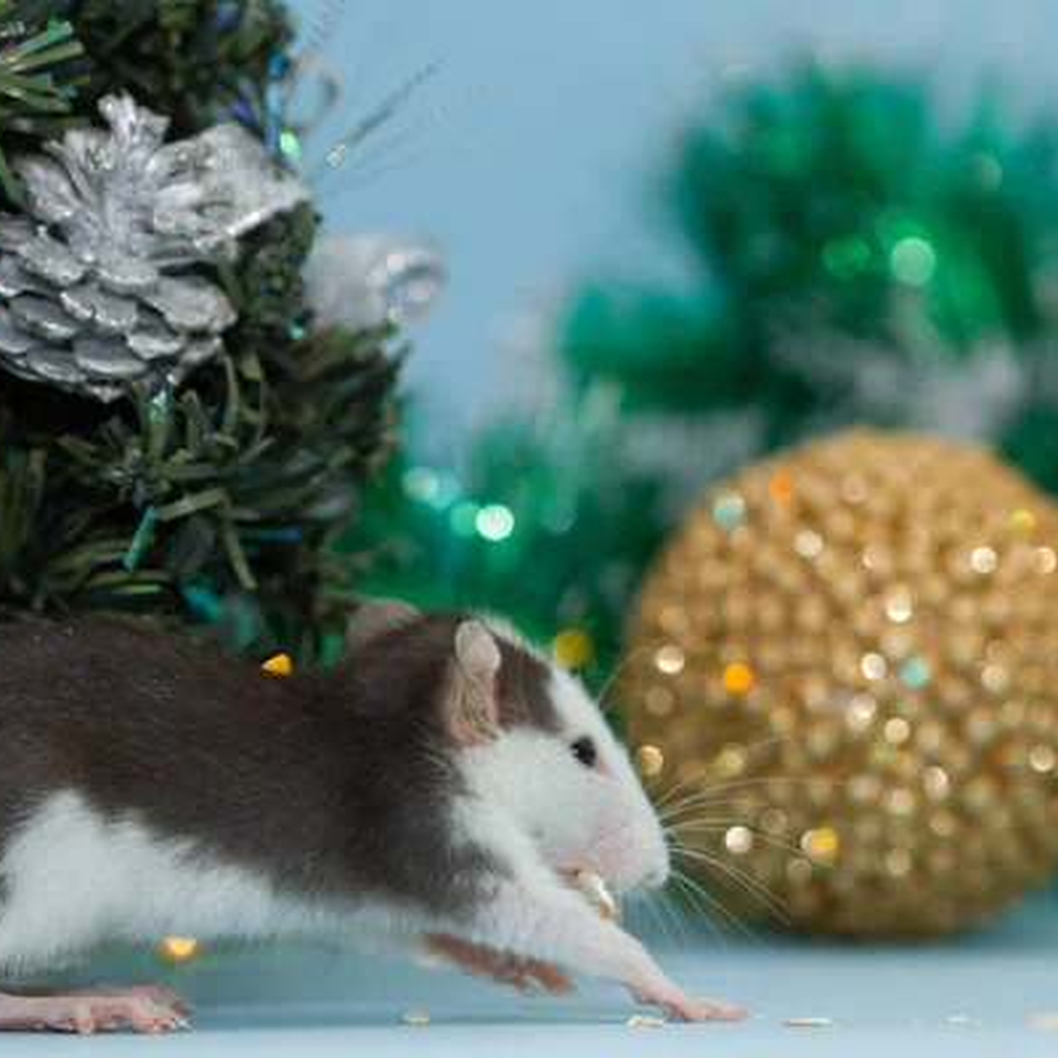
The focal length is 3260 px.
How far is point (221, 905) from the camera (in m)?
0.409
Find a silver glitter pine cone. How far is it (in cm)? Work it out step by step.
Pixel: (125, 253)
Edges: (9, 369), (242, 131)
Span in the image = √((242 - 9)² + (369 - 131)²) = 333 px
Real span ≈ 4.4 cm
Distance from the camera = focal length · real span / span in the image = 3260 · 4.4 / 333 = 43.1 cm
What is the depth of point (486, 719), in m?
0.422
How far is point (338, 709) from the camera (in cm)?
42.2
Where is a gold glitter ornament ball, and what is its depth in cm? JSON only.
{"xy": [879, 685], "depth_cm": 50.8}
